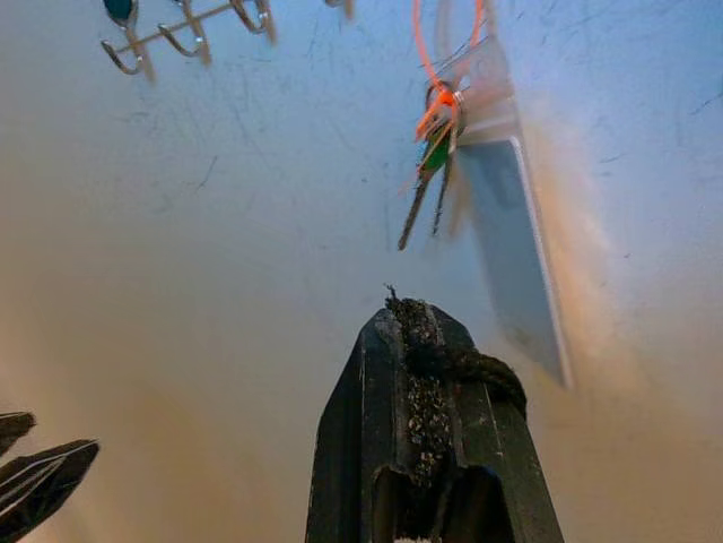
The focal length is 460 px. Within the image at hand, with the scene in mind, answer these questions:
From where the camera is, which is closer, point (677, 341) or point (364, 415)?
point (364, 415)

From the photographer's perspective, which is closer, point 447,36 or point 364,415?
point 364,415

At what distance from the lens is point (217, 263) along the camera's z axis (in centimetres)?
29.6

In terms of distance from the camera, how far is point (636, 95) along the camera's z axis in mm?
149

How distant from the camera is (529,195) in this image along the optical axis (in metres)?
0.18

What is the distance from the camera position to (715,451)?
0.18m

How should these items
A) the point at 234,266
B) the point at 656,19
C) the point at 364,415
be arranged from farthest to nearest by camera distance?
the point at 234,266 → the point at 656,19 → the point at 364,415

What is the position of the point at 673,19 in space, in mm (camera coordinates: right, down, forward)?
(94, -74, 138)

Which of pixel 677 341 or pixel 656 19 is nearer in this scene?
pixel 656 19

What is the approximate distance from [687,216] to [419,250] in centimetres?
10.2

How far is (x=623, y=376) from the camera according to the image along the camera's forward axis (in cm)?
18.4

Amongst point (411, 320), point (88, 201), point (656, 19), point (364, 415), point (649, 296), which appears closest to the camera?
point (364, 415)

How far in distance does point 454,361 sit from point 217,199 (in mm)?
225

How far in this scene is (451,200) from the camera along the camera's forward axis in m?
0.19

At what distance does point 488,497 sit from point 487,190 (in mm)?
135

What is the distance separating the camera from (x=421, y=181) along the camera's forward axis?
19.4cm

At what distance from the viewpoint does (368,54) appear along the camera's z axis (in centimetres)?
19.2

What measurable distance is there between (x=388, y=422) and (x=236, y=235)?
0.731 feet

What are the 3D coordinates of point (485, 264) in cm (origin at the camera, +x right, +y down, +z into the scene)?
(5.2, 0.0, 19.6)

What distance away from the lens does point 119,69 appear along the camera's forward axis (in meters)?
0.27

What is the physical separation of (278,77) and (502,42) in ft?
0.35

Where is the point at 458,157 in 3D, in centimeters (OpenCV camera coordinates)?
(3.8, -4.3, 18.5)

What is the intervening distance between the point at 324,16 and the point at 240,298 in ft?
0.58
